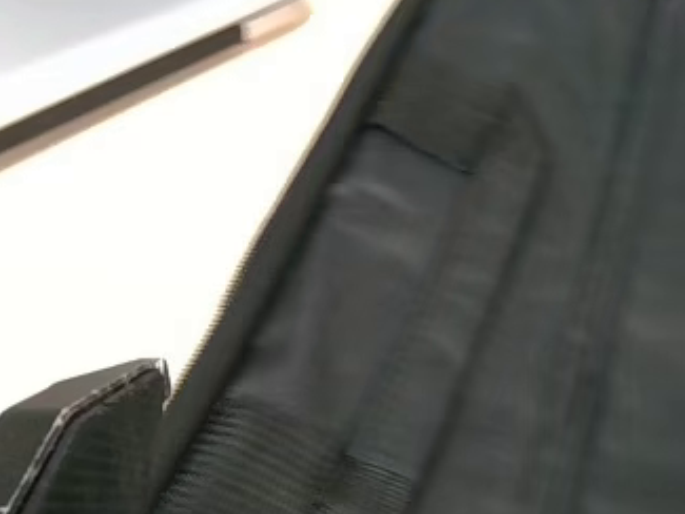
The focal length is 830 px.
Q1. Tell me by how much pixel <372, 175> is farther from the camera than pixel <460, 437>. Report lengths in mm. No need to be exact.
A1. 52 mm

Q2. Which object lies further away from the lens, pixel <125, 154> or pixel <376, 432>?
A2. pixel <125, 154>

Q3. What's the as-the-crow-flies distance from pixel <372, 175> to pixel <635, 314>? Report lengths in mm. No need to be exact.
A3. 87 mm

Q4. I'd like the distance from the camera to pixel <140, 226>. Report lengths in mm. No need to be exact.
A4. 245 mm

Q5. How far is pixel <460, 437> from pixel <376, 432>? Report lengths in mm. No need to be exact.
A5. 21 mm

Q6. How far apart, point to point, are pixel <125, 154> and pixel <140, 226>? Report lengths in mm. No need to be exact.
A6. 33 mm

